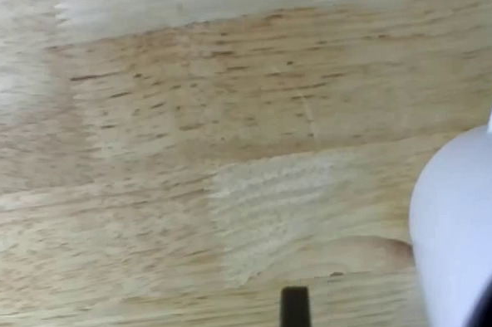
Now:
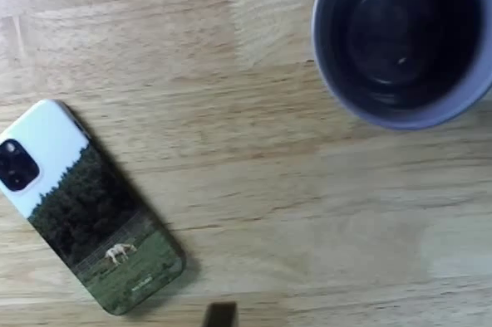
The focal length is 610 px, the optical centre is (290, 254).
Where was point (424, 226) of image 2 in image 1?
out of view
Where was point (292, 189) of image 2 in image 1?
out of view
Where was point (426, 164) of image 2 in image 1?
out of view
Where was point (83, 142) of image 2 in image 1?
out of view
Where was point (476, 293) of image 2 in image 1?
out of view
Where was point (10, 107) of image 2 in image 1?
out of view
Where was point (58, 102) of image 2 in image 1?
out of view
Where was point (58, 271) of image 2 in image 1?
out of view
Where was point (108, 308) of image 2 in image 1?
out of view
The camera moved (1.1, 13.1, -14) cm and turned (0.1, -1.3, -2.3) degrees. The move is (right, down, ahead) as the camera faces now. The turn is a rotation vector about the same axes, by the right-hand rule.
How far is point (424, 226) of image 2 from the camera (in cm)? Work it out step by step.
Same point in image 1: out of view, so can't triangulate
Depth ≈ 41.1 cm
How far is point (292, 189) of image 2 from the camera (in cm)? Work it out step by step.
Same point in image 1: out of view, so can't triangulate
Depth ≈ 41.2 cm
